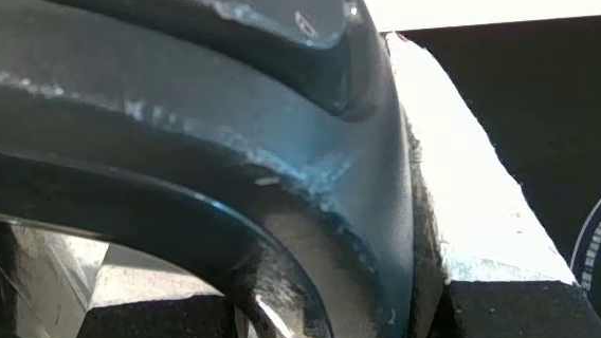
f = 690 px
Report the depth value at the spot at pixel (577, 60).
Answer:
0.362m
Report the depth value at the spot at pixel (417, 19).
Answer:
0.390m
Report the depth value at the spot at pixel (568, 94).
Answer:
0.352m
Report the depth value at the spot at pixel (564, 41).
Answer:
0.368m
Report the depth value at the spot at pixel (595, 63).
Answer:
0.361m
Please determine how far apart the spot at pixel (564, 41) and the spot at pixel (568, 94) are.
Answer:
0.034m
